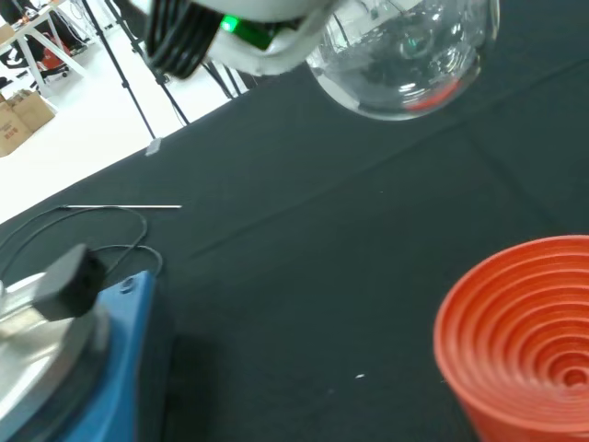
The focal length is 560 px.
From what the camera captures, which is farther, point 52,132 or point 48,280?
point 52,132

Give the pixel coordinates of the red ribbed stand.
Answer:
(525, 341)

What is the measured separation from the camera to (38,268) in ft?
2.11

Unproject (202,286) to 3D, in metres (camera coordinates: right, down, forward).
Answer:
(-0.076, 0.053, 0.455)

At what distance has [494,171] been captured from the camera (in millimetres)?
395

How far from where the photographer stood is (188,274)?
1.574 ft

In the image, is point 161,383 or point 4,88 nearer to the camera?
point 161,383

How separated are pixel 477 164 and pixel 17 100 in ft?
16.82

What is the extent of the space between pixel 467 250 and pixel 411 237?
0.04 m

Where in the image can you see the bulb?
[405,56]

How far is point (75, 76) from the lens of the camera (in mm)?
5406

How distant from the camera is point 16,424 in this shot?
27.5cm

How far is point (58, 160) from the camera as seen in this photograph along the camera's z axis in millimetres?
3886

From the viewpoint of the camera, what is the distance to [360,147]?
51.4 centimetres

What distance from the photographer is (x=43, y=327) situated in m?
0.30

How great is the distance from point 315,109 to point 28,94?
4903mm

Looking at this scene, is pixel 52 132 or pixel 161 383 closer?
pixel 161 383

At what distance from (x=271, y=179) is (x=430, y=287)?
24.9 centimetres

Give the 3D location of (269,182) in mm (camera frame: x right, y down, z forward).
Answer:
(-27, -38, 544)
